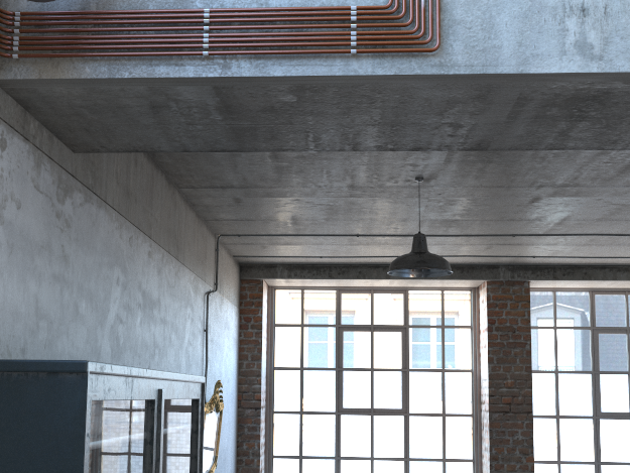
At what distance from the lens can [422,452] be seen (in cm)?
1209

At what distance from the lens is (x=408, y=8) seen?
3525mm

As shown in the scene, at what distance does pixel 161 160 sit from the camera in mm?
6591

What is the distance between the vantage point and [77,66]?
11.6 ft

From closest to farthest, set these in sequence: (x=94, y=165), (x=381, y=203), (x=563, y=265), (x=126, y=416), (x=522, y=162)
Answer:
(x=126, y=416), (x=94, y=165), (x=522, y=162), (x=381, y=203), (x=563, y=265)

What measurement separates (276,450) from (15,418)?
31.8 feet

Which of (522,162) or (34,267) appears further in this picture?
(522,162)

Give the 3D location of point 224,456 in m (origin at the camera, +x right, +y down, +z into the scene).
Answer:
(-1.05, 2.55, 10.25)

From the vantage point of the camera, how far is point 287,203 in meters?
8.01

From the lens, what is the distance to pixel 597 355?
40.1 ft

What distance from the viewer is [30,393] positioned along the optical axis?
110 inches

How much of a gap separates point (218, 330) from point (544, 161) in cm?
449

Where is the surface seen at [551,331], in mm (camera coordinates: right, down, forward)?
(3235, 1299, 12313)

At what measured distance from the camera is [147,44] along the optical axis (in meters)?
3.51

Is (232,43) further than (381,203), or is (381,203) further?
(381,203)

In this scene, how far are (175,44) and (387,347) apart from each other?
9265 mm

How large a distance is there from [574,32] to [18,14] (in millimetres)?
2173

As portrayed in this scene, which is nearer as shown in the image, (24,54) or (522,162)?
(24,54)

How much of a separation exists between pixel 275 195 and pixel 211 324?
215 centimetres

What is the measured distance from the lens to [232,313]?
1097cm

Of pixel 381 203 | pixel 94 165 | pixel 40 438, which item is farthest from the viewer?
pixel 381 203

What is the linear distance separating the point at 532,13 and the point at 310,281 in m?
8.61

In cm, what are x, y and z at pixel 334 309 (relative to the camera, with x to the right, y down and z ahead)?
(27, 101, 1247)
